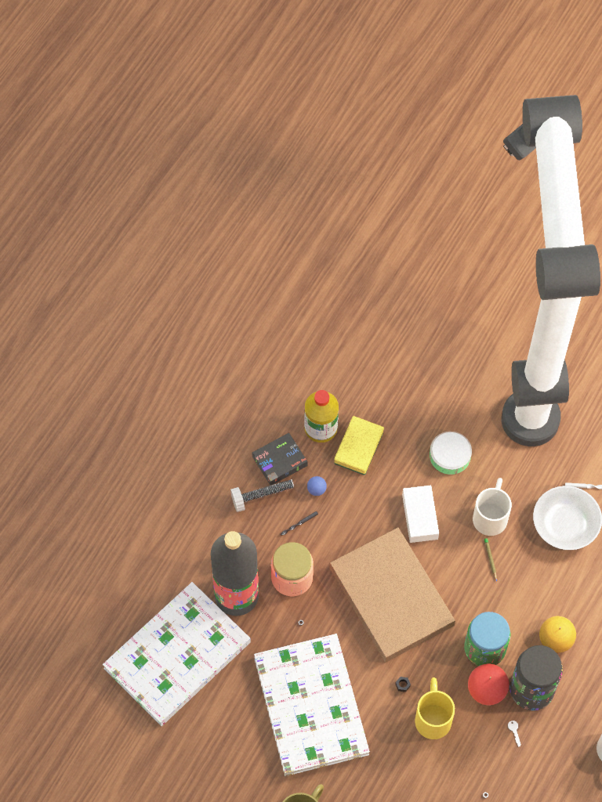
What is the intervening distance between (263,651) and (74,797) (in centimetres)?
46.3

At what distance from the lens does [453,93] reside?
4.623 meters

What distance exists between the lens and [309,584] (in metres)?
4.105

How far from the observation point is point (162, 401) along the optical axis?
4.301 meters

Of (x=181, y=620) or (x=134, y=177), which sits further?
(x=134, y=177)

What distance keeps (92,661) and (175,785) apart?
0.299 m

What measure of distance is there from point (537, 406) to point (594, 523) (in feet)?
0.876

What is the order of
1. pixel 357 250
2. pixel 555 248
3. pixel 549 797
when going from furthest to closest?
pixel 357 250 → pixel 549 797 → pixel 555 248

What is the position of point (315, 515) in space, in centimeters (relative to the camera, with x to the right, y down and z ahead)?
(2.9, 23.3, 418.9)

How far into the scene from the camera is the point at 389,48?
4.674 metres

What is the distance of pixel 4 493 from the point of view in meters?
4.212

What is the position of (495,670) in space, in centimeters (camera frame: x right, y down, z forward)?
(37.4, 52.1, 398.7)

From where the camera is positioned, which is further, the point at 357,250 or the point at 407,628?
the point at 357,250

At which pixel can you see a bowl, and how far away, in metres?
(567,518), 4.191 metres

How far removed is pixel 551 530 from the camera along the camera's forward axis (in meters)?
4.179

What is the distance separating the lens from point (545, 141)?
3890 millimetres

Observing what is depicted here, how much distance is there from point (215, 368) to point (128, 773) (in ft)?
2.878

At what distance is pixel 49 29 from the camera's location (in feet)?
15.391
